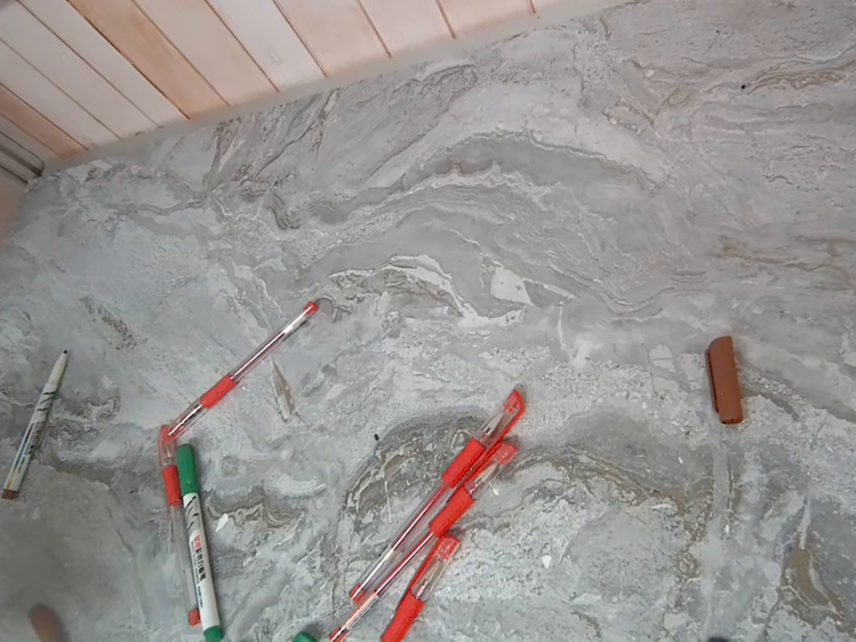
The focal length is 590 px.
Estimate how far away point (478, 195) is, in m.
0.43
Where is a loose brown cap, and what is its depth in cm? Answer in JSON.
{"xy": [725, 380], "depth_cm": 30.0}
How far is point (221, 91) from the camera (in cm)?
64.4
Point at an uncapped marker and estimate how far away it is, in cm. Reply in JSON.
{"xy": [35, 426], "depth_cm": 54.0}
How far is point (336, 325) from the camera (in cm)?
44.0
